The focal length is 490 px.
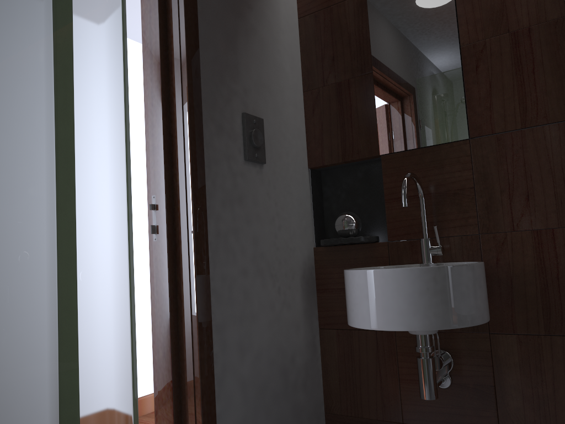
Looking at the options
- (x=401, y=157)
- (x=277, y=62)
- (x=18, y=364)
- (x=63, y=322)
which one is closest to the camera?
(x=18, y=364)

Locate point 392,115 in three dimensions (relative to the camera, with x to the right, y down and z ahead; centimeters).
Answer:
(40, -35, 178)

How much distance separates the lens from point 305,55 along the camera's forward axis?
6.60 ft

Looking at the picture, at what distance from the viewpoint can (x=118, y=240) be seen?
30cm

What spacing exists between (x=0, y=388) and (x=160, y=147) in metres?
1.27

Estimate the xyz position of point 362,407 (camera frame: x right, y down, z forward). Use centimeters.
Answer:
(29, 72, 179)

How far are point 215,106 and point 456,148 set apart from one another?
813 mm

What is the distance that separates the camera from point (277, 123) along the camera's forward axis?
1.83 metres

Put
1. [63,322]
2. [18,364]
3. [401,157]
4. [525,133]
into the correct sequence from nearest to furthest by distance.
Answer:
1. [18,364]
2. [63,322]
3. [525,133]
4. [401,157]

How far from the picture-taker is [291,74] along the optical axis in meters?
1.95

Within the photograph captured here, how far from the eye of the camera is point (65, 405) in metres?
0.26

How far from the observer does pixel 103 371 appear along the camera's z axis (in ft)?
0.91

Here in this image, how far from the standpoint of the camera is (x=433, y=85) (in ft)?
5.57

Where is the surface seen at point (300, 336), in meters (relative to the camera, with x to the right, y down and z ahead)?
(0.07, 0.46, 1.80)

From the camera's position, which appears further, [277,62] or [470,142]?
[277,62]

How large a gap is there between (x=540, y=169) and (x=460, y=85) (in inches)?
15.0

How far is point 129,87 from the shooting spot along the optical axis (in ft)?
10.8

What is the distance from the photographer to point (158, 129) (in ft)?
4.79

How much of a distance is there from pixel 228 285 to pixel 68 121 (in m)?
1.26

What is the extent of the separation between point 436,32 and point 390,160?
0.47 metres

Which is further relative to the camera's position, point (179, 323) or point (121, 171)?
point (179, 323)

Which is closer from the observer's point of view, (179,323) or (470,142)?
(179,323)

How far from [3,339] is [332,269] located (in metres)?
1.70
